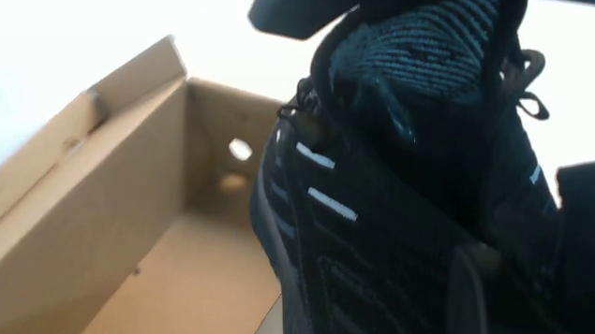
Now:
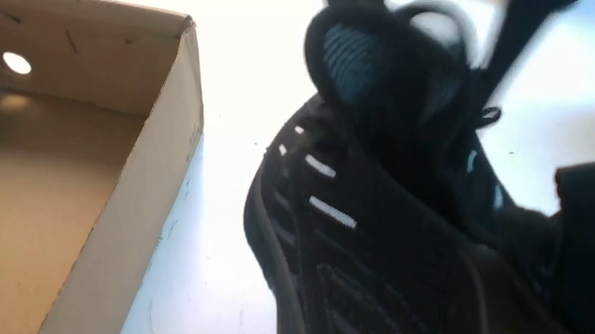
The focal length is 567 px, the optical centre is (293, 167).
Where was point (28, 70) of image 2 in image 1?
[248, 155]
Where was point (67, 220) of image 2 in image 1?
[258, 292]
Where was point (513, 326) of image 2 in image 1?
on the gripper
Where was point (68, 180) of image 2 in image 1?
[264, 255]
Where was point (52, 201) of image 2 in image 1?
[249, 273]
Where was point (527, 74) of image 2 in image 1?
out of view
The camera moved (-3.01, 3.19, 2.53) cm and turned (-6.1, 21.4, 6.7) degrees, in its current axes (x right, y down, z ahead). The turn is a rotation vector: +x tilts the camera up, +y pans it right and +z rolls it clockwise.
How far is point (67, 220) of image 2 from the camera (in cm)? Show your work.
Same point in image 1: (258, 292)
Lens distortion: small
Corrected for the turn = (258, 292) rotated by (6.1, -21.4, -6.7) degrees = (46, 255)
Parallax in y = 255 - 220 = 35 px
Pixels from centre = 255 - 167 = 88 px
Depth = (focal length * move down - pixels from centre * move ahead) / parallax = (567 * 3.19 - 88 * 2.53) / 35 = (1808.73 - 222.64) / 35 = 1586.09 / 35 = 45.3 cm
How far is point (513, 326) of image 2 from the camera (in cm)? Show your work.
Same point in image 1: it moves with the camera, so can't triangulate
Estimated depth: about 7.9 cm
